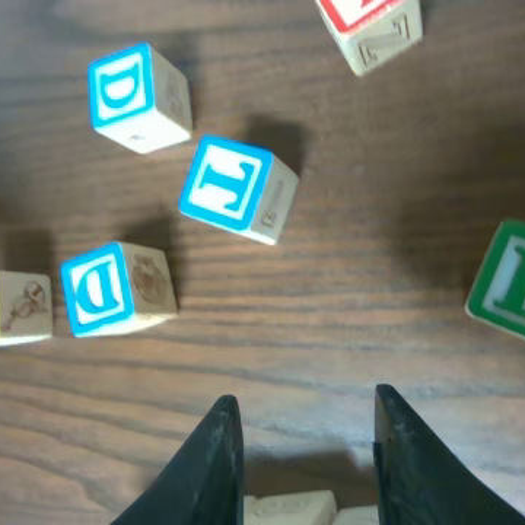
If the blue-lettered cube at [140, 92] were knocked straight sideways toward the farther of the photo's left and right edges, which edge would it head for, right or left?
right
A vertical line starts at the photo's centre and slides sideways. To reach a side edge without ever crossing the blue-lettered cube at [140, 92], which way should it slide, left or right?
right
